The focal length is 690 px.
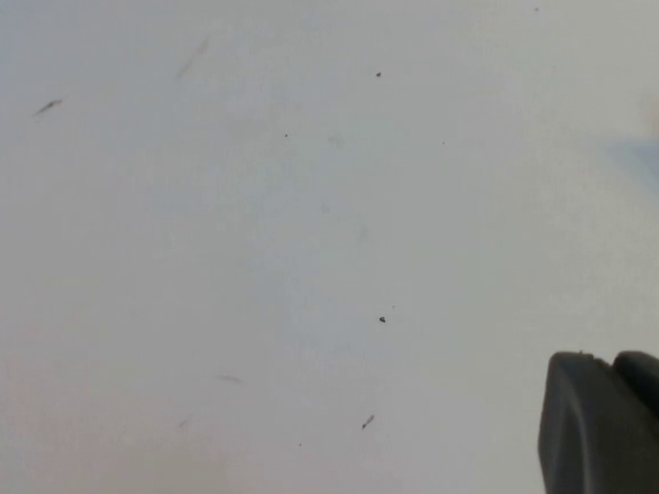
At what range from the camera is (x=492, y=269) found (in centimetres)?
33.2

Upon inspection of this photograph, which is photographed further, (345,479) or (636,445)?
(345,479)

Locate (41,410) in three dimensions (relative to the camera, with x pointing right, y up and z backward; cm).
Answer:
(-12.6, -7.2, -30.8)

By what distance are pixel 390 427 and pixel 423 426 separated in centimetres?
1.3

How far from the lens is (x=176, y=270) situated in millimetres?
362

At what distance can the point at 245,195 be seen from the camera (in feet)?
1.304

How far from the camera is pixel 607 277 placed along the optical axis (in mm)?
318

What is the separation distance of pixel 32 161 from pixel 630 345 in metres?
0.357

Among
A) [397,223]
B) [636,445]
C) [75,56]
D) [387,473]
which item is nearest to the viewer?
[636,445]

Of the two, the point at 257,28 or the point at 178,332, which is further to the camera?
the point at 257,28

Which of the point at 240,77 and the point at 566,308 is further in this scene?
the point at 240,77

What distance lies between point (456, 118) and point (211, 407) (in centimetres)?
23.2

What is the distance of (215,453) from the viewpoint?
0.918 ft

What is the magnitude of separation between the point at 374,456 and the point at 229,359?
0.083 m

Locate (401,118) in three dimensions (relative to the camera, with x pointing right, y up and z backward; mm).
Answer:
(45, 79, -430)

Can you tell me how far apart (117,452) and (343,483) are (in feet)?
0.313

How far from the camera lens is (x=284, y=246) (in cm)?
36.5

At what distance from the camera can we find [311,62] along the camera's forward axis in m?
0.484

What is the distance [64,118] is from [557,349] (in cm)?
34.6

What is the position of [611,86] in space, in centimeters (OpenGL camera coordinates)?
(17.0, 9.7, -42.3)

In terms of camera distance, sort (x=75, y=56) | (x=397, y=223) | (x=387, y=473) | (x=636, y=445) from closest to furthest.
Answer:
1. (x=636, y=445)
2. (x=387, y=473)
3. (x=397, y=223)
4. (x=75, y=56)

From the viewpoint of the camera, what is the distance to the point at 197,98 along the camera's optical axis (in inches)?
18.49

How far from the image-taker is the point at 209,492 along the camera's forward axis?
0.877 feet
